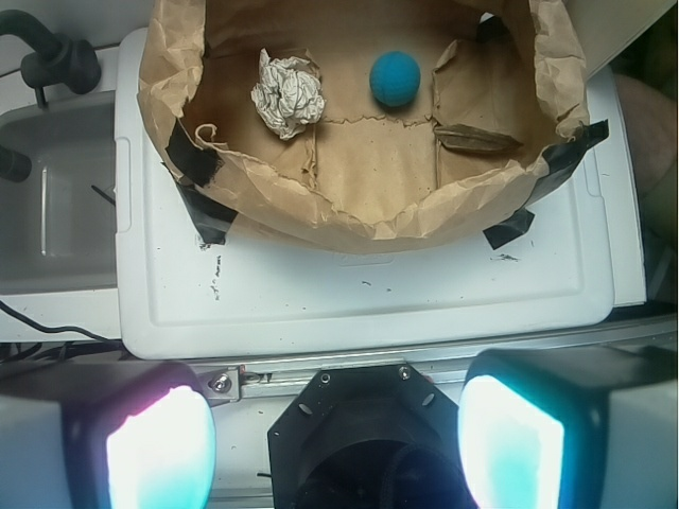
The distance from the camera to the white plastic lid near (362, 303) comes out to 287 mm.
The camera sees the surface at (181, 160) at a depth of 174 mm.
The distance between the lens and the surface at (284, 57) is 297 mm.
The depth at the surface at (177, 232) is 295 mm.
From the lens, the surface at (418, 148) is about 293 mm away.
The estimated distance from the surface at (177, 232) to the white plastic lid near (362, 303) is 167 mm.
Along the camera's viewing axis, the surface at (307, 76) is 267 mm out.
